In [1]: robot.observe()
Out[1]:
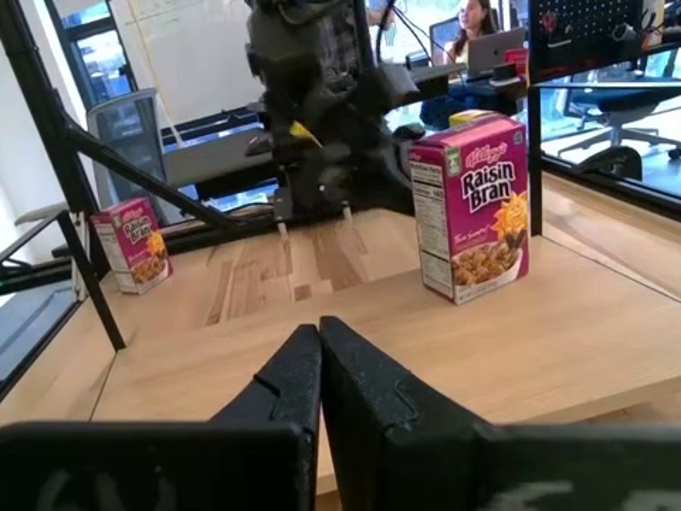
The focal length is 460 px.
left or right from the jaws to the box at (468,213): Right.
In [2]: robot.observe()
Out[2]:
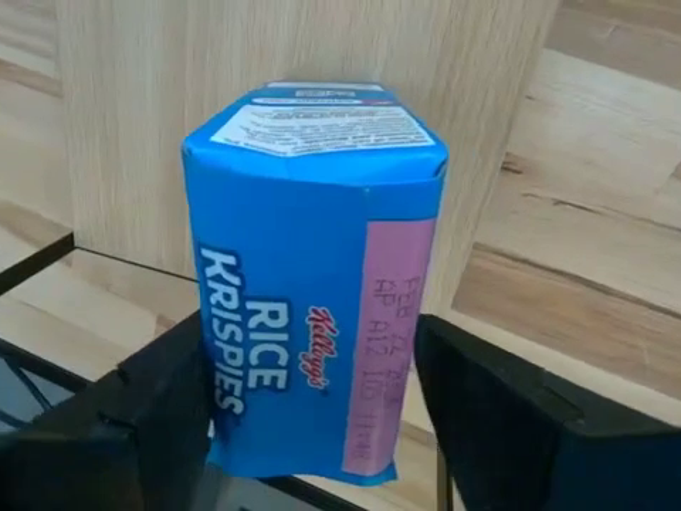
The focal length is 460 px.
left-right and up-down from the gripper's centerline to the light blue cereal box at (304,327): 0.6 centimetres to the left, 1.5 centimetres up.
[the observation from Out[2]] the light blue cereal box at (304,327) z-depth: 8.3 centimetres.
